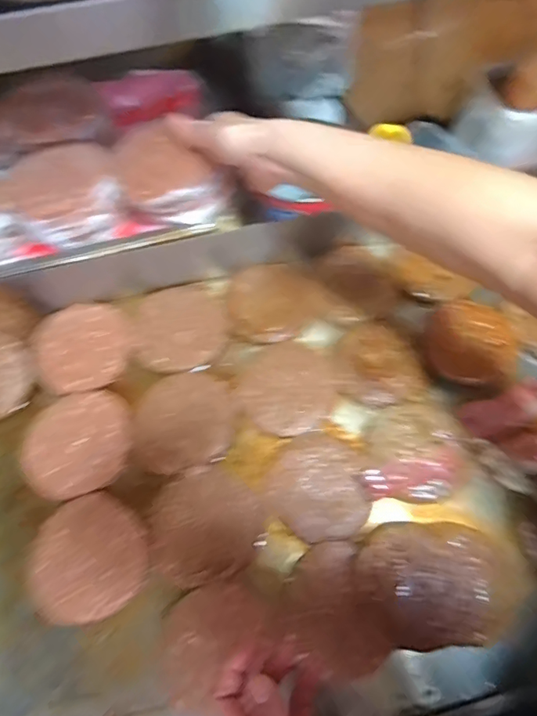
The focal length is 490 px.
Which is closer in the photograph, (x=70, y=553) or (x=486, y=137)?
(x=70, y=553)

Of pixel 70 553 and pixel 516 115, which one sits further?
pixel 516 115

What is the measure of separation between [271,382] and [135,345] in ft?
0.514

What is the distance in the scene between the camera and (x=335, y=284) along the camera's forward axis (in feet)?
1.774

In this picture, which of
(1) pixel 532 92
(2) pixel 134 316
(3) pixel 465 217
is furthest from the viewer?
(1) pixel 532 92

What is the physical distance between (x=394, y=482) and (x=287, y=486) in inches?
4.03

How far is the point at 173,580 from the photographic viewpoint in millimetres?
438

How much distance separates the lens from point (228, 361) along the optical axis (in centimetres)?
52.6

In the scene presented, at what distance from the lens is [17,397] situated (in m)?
0.504

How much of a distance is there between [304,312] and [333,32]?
1.148 feet

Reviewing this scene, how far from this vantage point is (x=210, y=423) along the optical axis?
0.498 metres

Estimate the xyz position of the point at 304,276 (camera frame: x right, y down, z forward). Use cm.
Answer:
(4.0, -9.1, 54.6)

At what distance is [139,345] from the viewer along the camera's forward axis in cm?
53.8

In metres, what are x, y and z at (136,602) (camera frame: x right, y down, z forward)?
(-0.118, 0.219, 0.445)

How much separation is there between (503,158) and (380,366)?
503mm

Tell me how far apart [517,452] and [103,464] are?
1.322ft

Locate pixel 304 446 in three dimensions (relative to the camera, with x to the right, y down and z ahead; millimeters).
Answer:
(37, 88, 492)

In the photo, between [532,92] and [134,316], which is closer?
[134,316]

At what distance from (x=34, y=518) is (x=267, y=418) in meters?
0.240

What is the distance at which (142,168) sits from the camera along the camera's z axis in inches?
18.40

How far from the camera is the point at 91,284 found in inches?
22.84

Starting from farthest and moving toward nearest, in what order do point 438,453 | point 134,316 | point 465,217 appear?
point 134,316 > point 438,453 > point 465,217

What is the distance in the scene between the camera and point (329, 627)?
421 mm
